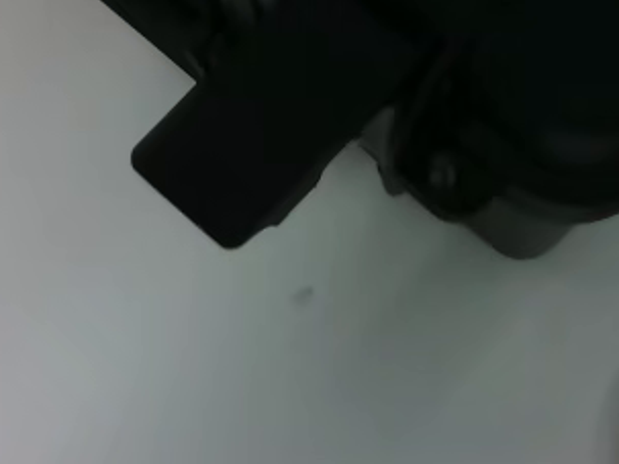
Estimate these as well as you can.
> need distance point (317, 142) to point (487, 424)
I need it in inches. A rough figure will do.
Looks like 5 in.
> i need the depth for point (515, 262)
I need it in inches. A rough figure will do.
Maybe 13 in.
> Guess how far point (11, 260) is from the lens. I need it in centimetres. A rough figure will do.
That's 32 cm.
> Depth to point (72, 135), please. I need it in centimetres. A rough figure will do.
Maybe 33 cm.
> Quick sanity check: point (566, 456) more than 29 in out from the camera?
No.
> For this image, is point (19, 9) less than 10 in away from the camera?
No.
